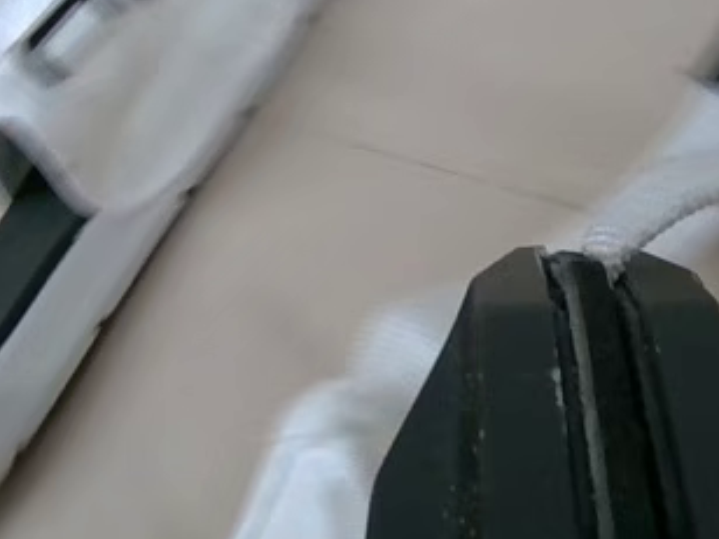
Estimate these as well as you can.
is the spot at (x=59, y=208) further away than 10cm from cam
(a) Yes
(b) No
(a)
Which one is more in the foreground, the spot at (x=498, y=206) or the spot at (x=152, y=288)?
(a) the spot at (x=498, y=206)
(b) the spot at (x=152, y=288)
(a)
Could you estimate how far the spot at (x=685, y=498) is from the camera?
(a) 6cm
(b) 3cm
(a)
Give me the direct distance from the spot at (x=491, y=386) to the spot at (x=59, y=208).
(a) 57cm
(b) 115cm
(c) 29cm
(c)
